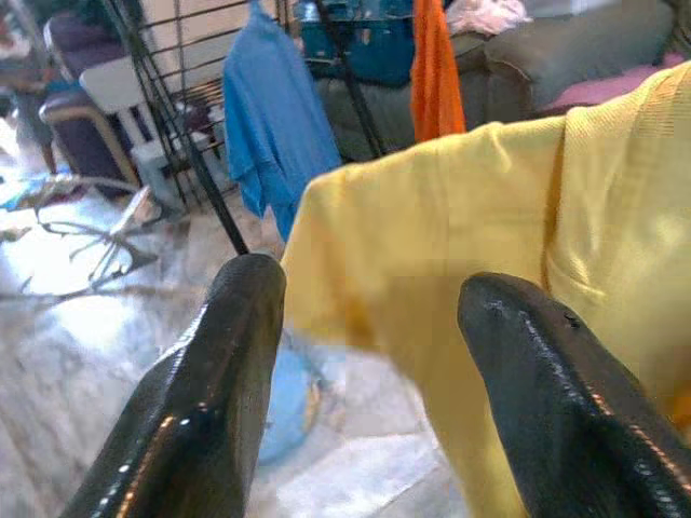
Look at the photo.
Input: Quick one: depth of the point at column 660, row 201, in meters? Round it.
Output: ~0.14 meters.
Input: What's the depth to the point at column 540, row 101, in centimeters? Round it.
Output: ~106 centimeters.
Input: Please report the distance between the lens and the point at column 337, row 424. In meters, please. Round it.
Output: ~0.97 meters.
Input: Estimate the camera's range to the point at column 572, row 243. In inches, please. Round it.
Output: ~6 inches.
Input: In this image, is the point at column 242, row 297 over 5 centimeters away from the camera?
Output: Yes.
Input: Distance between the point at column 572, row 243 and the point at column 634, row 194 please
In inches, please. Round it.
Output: ~1 inch.
